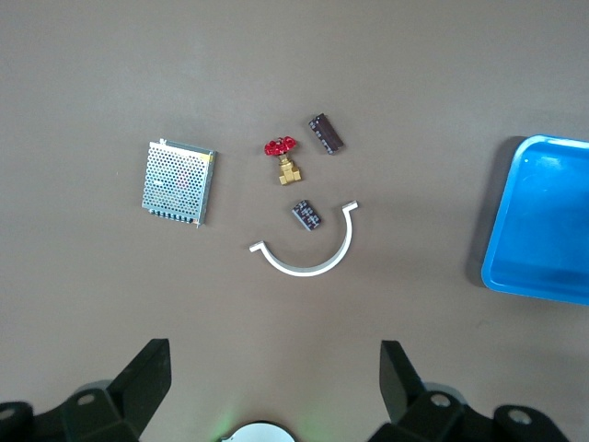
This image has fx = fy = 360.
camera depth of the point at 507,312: 0.65 m
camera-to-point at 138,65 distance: 0.58 m
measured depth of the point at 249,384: 0.70 m
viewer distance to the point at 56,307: 0.68 m
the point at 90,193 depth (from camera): 0.63 m
